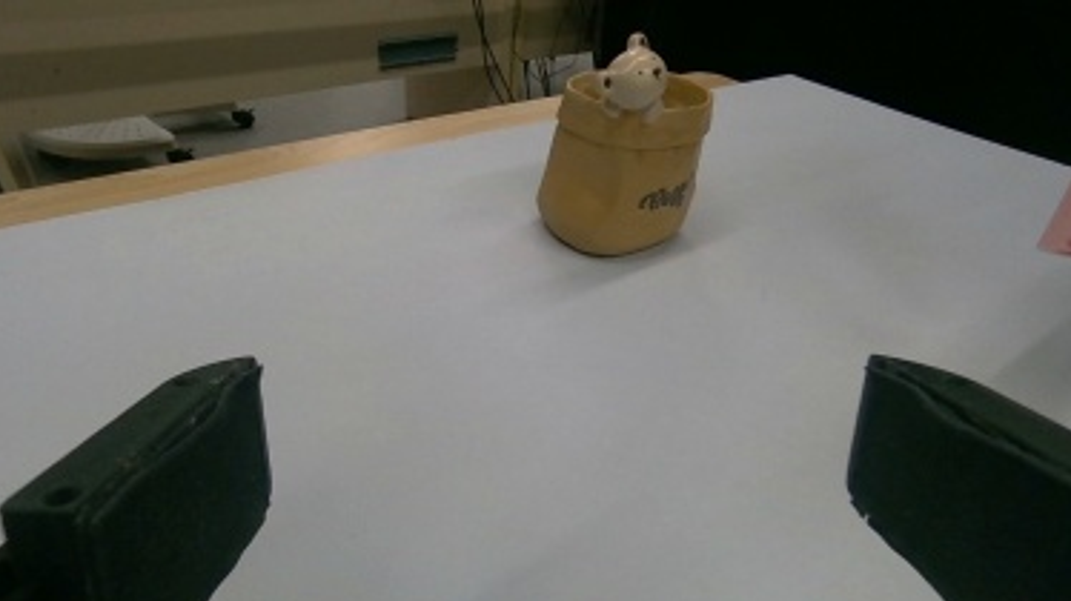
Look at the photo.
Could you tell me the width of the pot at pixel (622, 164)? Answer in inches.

2.9

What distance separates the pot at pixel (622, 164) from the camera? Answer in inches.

11.8

